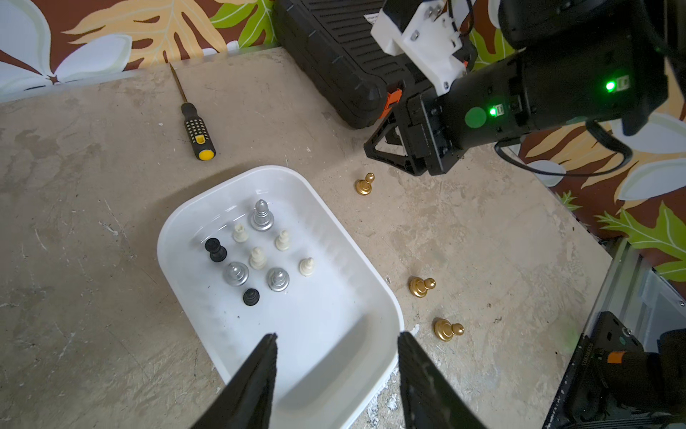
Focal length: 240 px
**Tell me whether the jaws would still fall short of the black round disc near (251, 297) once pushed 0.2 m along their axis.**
no

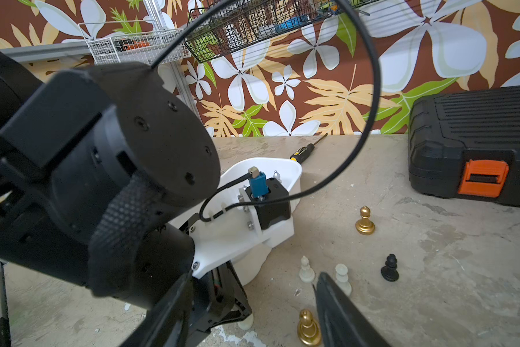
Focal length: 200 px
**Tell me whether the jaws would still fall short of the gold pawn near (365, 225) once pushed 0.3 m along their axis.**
no

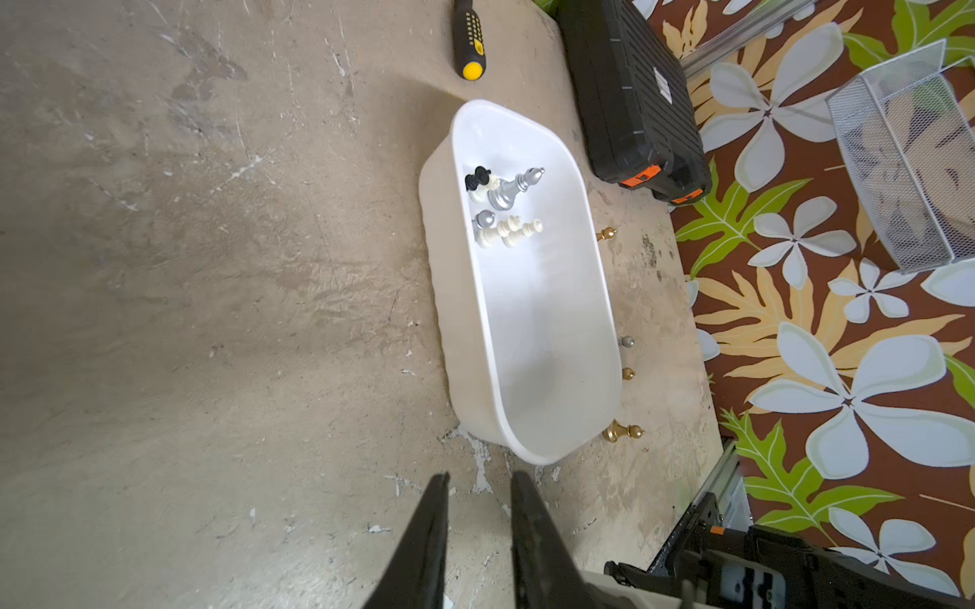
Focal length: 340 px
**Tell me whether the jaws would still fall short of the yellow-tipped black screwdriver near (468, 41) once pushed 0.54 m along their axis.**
no

